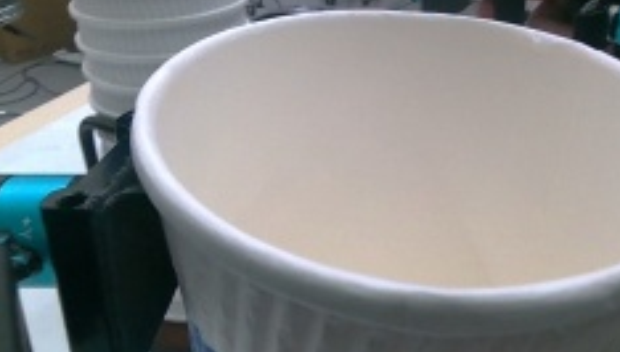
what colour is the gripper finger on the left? The gripper finger is black.
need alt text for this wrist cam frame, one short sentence Close-up looking into an empty paper cup next to a black gripper finger, with stacked cups behind.
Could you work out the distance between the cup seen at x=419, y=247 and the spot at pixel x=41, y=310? About 29.7 cm apart.
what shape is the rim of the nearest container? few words round, seen as an oval
